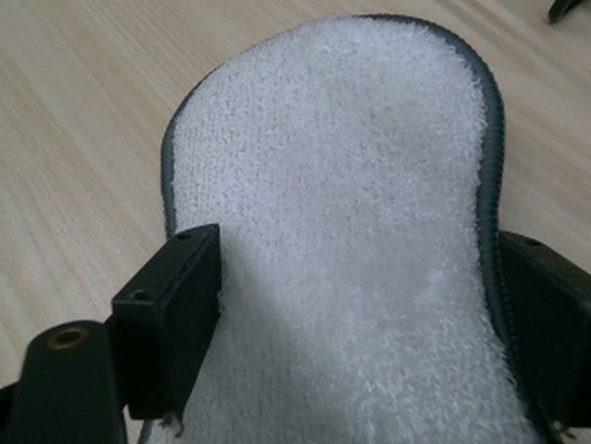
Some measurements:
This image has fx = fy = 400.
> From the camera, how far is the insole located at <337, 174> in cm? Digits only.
9.9
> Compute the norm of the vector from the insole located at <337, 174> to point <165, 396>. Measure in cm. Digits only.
6.0
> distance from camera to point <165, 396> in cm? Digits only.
6.8
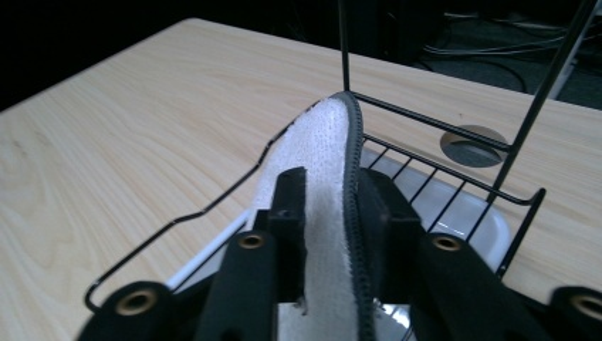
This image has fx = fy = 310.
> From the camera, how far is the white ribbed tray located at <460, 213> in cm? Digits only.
18.2
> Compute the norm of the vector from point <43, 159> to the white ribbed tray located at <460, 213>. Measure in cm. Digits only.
41.0
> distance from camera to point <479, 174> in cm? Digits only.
22.3
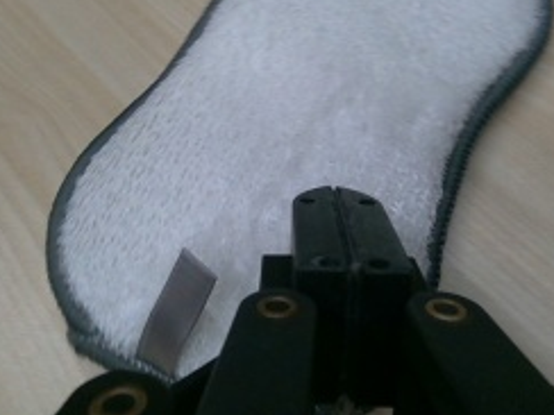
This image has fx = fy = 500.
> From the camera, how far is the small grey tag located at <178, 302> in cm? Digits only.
11.5
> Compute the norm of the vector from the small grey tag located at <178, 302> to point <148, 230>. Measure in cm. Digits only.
3.4
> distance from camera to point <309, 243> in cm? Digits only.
8.2
